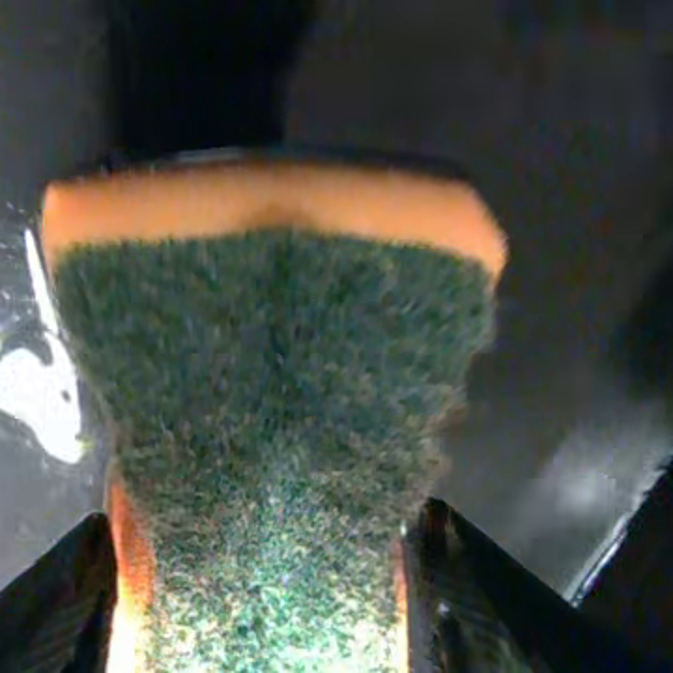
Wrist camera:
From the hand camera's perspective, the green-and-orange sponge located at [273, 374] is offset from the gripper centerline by 4 cm up.
